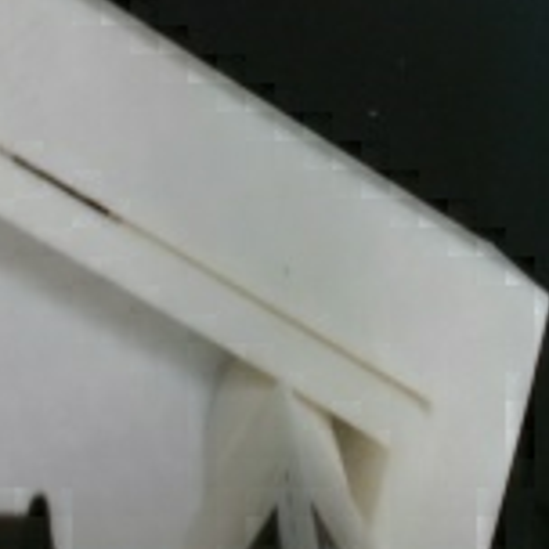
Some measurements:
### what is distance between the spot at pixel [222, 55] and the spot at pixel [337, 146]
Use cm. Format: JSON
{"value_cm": 3.2}

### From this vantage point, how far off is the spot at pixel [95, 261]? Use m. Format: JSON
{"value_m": 0.114}

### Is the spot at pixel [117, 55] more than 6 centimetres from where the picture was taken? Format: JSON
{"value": true}

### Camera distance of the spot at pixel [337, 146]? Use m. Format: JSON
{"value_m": 0.144}

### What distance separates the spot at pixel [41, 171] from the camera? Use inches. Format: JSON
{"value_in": 4.4}

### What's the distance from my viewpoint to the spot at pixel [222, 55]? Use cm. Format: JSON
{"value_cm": 13.7}

